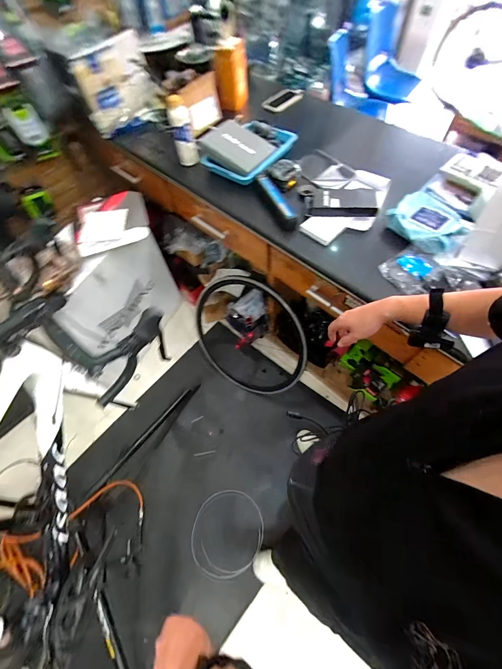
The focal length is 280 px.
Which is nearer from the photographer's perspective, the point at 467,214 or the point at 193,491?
the point at 467,214

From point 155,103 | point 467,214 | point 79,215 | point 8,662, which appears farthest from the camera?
point 155,103

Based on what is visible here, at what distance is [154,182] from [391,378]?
1.492 meters

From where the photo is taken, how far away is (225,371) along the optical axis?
1.578 meters

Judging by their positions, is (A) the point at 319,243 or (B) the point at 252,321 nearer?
(A) the point at 319,243

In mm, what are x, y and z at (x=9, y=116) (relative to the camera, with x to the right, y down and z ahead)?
(-982, -886, 1141)

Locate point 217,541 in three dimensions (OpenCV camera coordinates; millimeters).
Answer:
(-147, 912, 1237)

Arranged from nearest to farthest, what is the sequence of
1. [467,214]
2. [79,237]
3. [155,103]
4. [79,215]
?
[467,214]
[79,237]
[79,215]
[155,103]

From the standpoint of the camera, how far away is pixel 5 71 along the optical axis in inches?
40.92

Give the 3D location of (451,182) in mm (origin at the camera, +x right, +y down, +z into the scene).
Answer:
(677, -513, 948)

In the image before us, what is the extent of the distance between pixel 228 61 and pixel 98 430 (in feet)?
6.163

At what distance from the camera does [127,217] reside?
3.853 feet

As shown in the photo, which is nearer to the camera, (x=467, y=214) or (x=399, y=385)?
(x=467, y=214)

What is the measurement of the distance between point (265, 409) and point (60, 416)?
95.5 cm

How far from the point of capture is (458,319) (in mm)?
481

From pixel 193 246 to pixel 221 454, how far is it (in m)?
1.066

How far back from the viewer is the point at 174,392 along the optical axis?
4.980 ft

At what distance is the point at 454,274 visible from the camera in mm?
773

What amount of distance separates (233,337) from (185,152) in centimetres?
93.1

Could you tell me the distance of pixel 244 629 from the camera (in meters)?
1.023

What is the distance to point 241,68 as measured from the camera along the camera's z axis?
46.81 inches

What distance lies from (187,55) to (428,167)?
1115mm

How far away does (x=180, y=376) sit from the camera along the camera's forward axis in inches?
60.52
